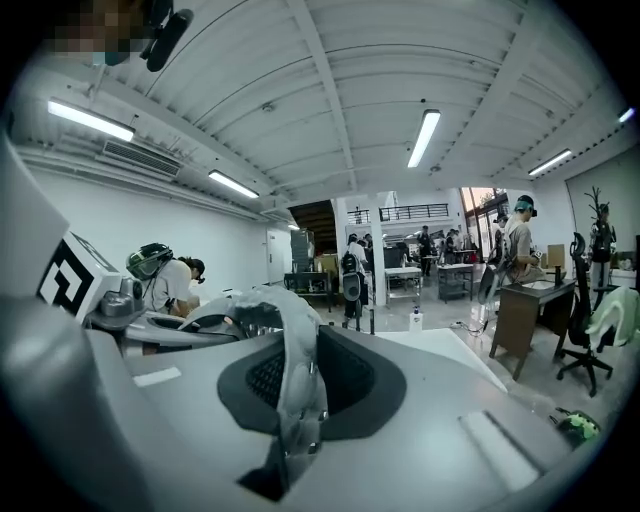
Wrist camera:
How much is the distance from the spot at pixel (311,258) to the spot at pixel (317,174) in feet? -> Approximately 6.9 feet.
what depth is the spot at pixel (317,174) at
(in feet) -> Approximately 8.6 feet.
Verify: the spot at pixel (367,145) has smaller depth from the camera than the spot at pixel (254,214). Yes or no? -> Yes.
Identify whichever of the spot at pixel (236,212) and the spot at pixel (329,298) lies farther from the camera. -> The spot at pixel (236,212).
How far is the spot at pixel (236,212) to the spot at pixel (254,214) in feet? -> Approximately 1.8 feet.
